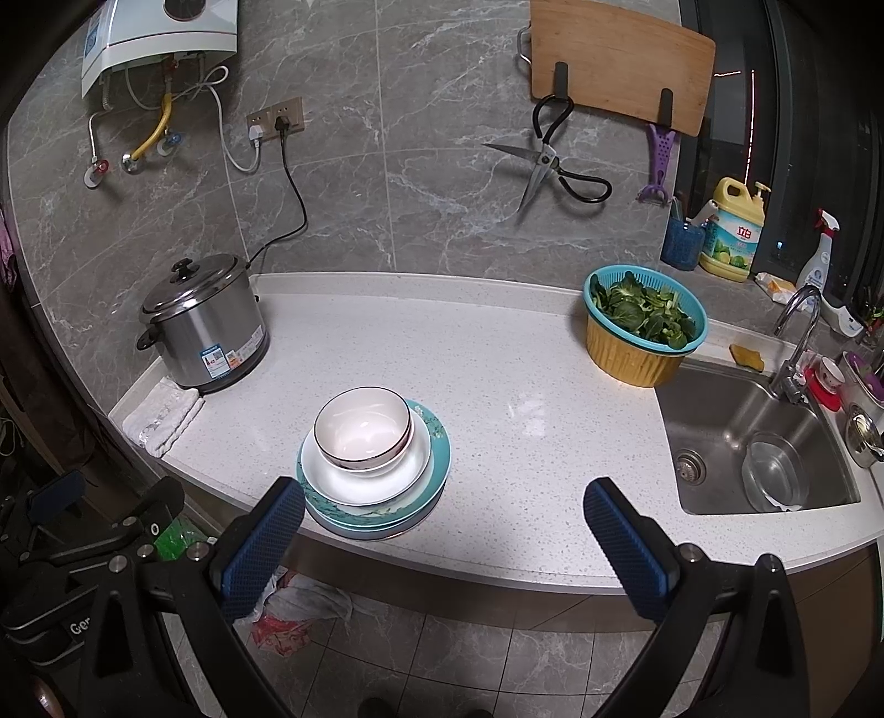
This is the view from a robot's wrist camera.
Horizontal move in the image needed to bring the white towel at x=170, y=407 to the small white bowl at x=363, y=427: right.
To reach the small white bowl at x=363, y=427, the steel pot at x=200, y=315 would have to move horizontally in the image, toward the right.
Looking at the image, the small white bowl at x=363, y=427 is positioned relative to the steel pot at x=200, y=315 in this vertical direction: down.
